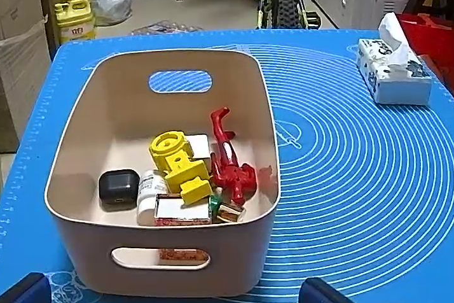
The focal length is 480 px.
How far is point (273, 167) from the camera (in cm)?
42.2
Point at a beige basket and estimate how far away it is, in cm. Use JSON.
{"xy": [74, 160], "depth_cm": 49.0}
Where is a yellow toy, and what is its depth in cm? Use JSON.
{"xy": [177, 160], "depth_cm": 50.8}
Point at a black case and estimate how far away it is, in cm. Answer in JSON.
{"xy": [117, 188], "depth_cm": 53.7}
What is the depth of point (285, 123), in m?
0.66
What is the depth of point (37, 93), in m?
1.48
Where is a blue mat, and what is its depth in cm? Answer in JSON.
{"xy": [368, 186], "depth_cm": 55.0}
